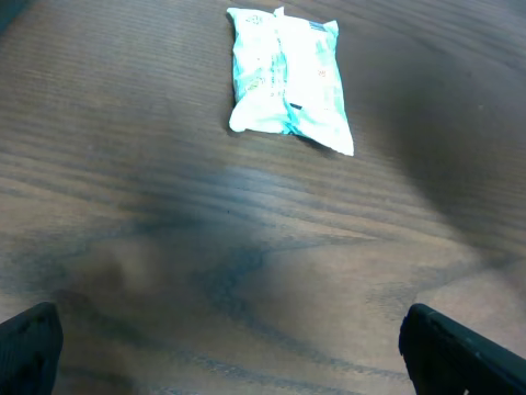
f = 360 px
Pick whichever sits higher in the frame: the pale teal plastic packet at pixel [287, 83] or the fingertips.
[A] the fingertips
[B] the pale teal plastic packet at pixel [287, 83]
[B]
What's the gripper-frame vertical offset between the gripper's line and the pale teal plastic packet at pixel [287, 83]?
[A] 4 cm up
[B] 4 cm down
[A]
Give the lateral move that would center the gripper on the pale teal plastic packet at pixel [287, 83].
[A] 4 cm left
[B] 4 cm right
[B]
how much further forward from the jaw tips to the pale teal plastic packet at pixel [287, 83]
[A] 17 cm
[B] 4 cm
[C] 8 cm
[A]
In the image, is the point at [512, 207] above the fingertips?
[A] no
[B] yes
[B]
